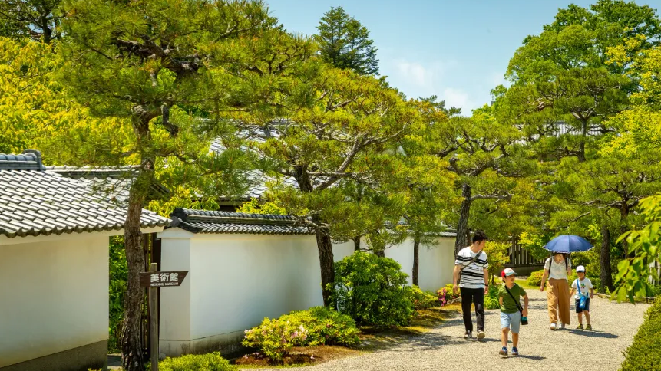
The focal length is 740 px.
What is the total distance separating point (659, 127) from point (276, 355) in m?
7.86

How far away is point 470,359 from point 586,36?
29.1 m

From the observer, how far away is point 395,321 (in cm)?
1499

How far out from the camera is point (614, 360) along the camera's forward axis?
10.7 meters

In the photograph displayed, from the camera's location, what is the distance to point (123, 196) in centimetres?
1204

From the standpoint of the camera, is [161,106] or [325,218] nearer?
[161,106]

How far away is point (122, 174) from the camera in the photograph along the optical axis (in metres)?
8.67

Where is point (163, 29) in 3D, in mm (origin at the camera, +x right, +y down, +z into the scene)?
(-1979, -1847, 8757)

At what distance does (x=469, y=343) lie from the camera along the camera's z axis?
41.9 ft

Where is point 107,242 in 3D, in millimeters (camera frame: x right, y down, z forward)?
(-3351, 858, 11108)

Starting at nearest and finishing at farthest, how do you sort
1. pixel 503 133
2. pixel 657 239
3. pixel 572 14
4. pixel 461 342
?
pixel 657 239 → pixel 461 342 → pixel 503 133 → pixel 572 14

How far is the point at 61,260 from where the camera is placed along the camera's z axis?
10.0 metres

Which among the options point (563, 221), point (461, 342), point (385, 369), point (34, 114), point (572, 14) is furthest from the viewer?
point (572, 14)

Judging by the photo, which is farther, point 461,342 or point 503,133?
point 503,133

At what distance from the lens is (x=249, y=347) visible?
1294cm

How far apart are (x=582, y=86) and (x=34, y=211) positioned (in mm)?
24919

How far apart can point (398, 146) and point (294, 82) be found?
5873mm

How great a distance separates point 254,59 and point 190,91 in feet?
4.38

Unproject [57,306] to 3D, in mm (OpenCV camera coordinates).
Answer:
(-3635, 1608, 9850)

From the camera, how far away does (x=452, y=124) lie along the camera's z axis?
70.0ft

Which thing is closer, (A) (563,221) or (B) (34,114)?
(B) (34,114)

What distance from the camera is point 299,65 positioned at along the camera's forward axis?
36.5ft

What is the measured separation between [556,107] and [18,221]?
24.9 meters
